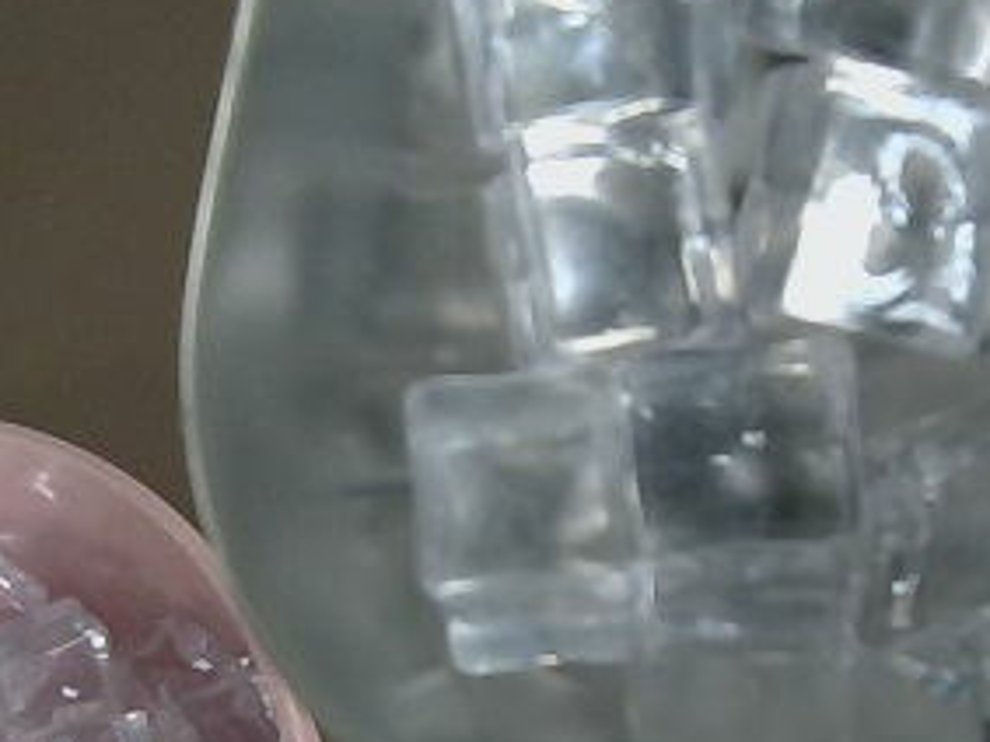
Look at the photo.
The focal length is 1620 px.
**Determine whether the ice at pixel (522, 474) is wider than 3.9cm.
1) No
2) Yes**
1)

